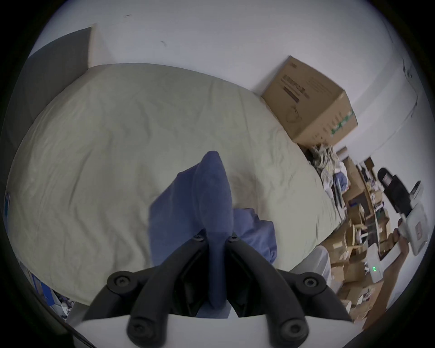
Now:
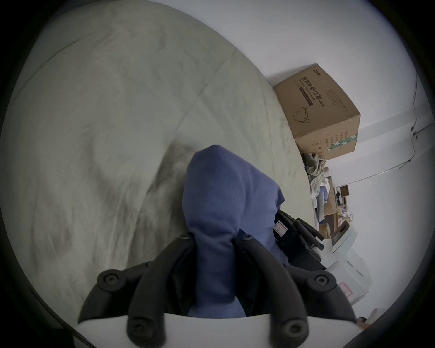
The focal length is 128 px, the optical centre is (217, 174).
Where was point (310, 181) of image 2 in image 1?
[320, 174]
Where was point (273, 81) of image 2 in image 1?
[260, 90]
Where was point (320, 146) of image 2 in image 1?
[320, 136]
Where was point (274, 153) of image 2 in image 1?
[258, 175]
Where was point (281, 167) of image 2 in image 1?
[269, 182]
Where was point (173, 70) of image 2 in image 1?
[162, 155]
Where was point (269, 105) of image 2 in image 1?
[253, 125]
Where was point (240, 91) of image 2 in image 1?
[217, 136]
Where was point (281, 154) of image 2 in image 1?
[269, 169]
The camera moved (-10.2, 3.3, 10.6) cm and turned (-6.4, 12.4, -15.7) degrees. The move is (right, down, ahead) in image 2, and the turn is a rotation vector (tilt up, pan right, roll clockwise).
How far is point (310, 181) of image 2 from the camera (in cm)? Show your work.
Same point in image 1: (320, 174)
Lens distortion: too large to triangulate
Depth ≈ 67.6 cm
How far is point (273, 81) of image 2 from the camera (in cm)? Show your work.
Same point in image 1: (260, 90)
Lens distortion: too large to triangulate
Depth ≈ 85.0 cm
